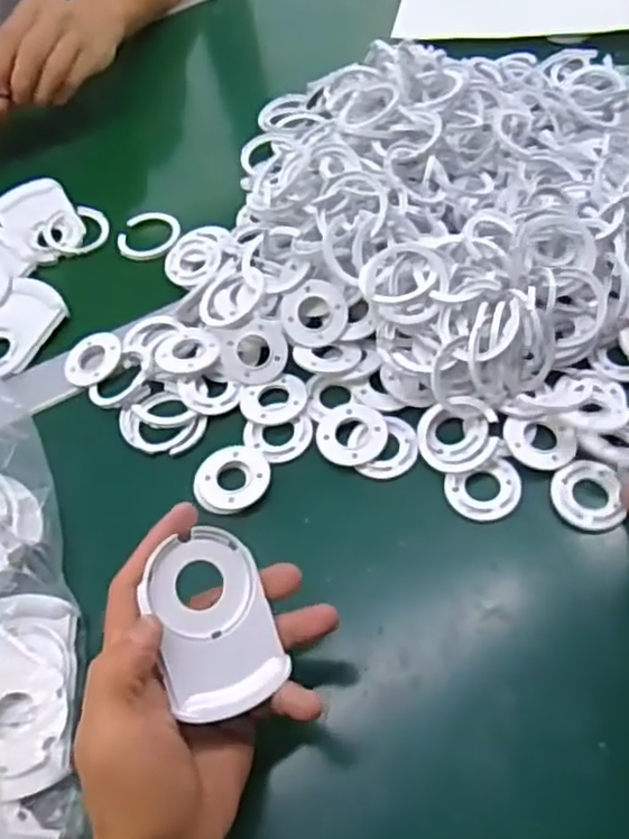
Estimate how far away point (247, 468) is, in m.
0.451
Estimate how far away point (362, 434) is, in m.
0.462
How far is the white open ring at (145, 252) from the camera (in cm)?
60.0
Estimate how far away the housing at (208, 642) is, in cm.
34.4
